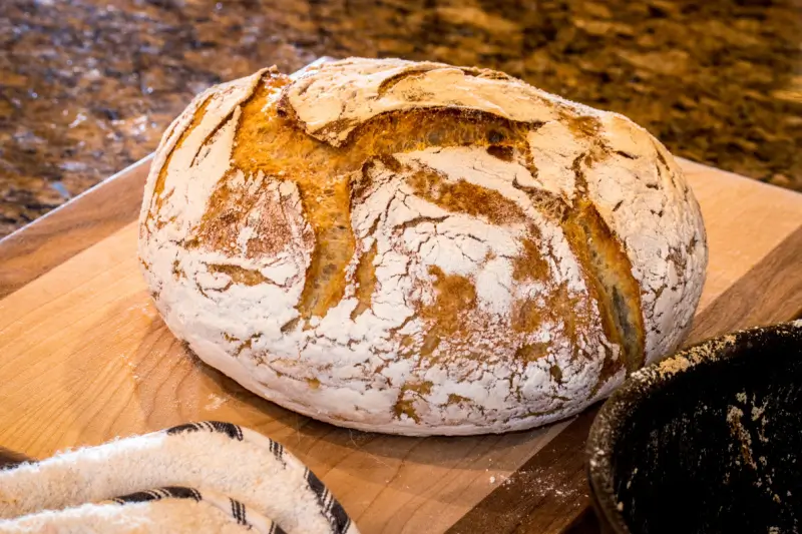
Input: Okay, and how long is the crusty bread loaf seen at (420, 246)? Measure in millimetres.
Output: About 240 millimetres.
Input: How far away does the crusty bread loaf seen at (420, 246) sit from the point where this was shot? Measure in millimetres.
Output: The depth is 605 millimetres.
